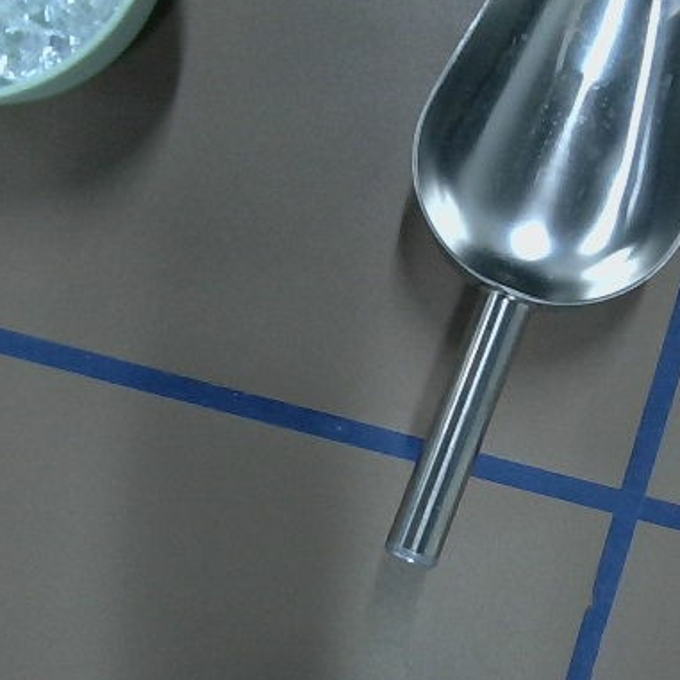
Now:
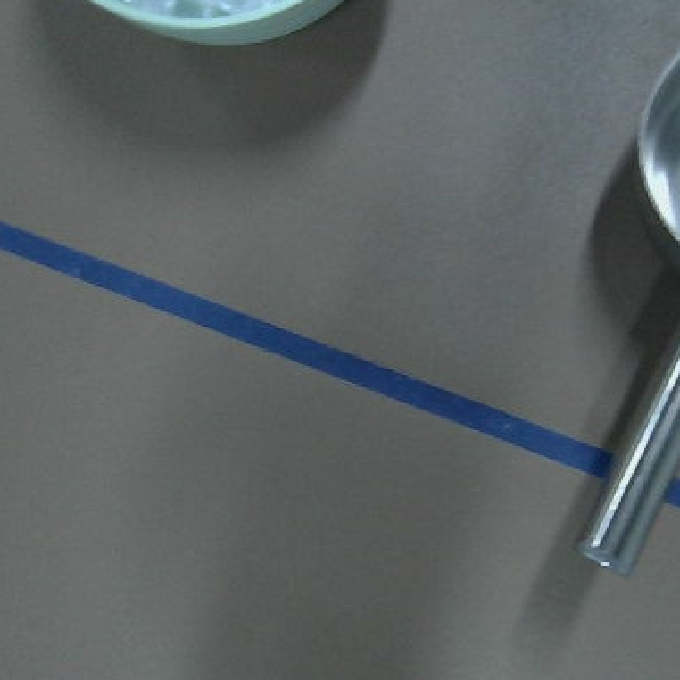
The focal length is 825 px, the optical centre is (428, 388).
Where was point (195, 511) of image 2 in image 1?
[63, 535]
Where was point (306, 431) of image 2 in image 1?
[155, 451]
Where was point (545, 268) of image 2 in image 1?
[359, 278]
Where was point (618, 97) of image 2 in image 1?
[410, 107]
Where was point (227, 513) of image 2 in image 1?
[93, 533]
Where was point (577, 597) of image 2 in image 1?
[420, 573]
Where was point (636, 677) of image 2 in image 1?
[479, 637]
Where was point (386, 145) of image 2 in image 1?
[195, 174]
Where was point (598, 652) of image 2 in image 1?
[444, 619]
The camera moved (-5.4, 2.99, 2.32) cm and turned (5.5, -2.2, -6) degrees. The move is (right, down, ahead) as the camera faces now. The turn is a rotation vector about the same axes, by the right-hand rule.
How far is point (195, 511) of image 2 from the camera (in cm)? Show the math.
Match in image 1: (63, 535)
Lens distortion: small
With the camera's turn undone = (63, 535) rotated by (-5.5, 2.2, 6) degrees = (76, 577)
Disparity in x = 76 - 195 = -119 px
Pixels from centre = 76 - 428 = -352 px
Depth = (focal length · move right - pixels from centre · move ahead) / disparity = (825 · (-5.4) - (-352) · 2.32) / (-119) = (-4455 - (-816.64)) / (-119) = -3638.36 / (-119) = 30.6 cm
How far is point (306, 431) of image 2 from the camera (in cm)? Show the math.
Match in image 1: (155, 451)
Lens distortion: small
With the camera's turn undone = (155, 451) rotated by (-5.5, 2.2, 6) degrees = (178, 503)
Disparity in x = 178 - 306 = -128 px
Pixels from centre = 178 - 428 = -250 px
Depth = (focal length · move right - pixels from centre · move ahead) / disparity = (825 · (-5.4) - (-250) · 2.32) / (-128) = (-4455 - (-580)) / (-128) = -3875 / (-128) = 30.3 cm
